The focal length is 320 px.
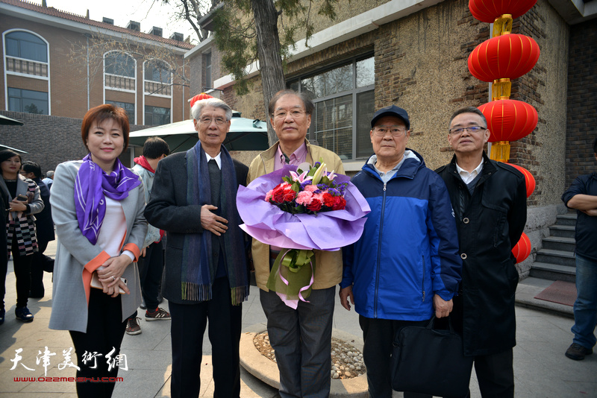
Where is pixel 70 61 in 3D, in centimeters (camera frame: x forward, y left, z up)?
(2373, 1691, 1021)

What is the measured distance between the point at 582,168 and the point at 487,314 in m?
6.36

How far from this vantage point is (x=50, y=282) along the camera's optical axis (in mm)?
5805

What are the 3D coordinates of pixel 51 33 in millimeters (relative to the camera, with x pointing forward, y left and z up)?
(23312, 17970, 12098)

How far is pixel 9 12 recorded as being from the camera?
21.5m

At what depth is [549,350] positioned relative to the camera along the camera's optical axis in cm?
330

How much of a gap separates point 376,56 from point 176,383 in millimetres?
6558

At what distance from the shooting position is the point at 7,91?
72.7 feet

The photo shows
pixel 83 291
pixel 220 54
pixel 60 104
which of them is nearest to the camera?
pixel 83 291

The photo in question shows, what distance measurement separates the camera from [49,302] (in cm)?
465

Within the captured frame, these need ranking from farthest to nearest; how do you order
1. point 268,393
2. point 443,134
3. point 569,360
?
1. point 443,134
2. point 569,360
3. point 268,393

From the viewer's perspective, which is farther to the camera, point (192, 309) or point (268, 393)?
point (268, 393)

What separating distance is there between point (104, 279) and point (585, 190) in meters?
4.25

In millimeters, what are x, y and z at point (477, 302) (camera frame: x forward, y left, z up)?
(1946, -1092, -629)

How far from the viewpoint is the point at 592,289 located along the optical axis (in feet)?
10.1

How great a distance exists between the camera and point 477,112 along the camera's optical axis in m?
2.14

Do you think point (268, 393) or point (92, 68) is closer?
point (268, 393)

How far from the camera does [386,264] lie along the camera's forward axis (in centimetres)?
195

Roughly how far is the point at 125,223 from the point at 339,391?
195cm

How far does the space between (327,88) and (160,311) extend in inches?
250

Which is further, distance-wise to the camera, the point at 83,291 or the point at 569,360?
the point at 569,360

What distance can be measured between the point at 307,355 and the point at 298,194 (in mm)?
1047

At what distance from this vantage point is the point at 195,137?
20.3ft
